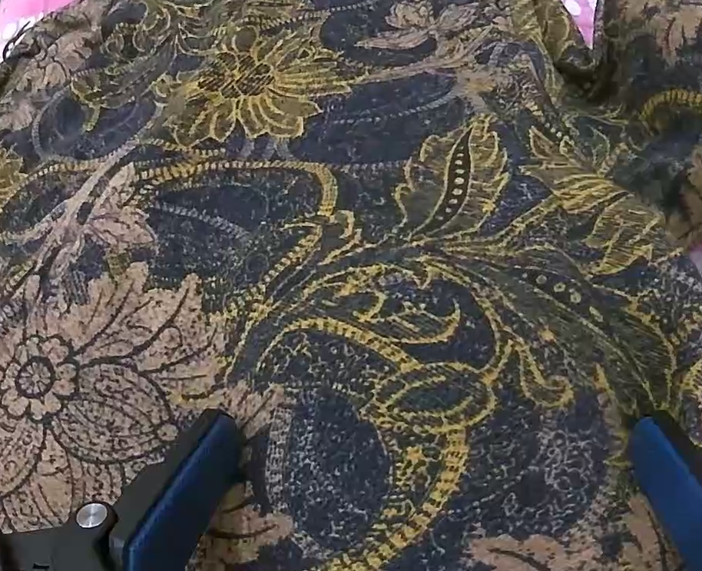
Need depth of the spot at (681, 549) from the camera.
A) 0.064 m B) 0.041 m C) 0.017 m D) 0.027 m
A
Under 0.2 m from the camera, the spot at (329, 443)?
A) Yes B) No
A
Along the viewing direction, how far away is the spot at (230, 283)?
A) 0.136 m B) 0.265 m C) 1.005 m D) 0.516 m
A
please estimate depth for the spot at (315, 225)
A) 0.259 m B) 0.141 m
B
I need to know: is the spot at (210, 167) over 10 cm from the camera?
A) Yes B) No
A
